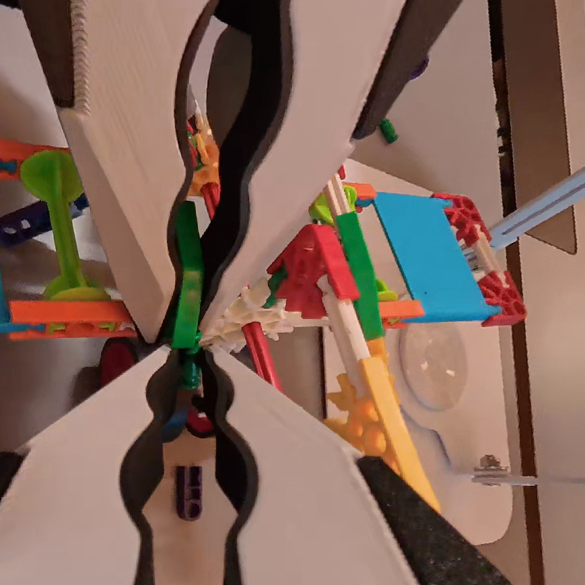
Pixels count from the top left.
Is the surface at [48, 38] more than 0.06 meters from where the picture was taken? yep
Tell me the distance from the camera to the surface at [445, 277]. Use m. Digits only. 0.226
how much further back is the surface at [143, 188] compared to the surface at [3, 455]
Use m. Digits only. 0.031
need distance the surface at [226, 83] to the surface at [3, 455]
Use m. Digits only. 0.110
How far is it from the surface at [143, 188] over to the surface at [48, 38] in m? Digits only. 0.030
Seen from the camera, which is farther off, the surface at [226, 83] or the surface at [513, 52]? surface at [513, 52]
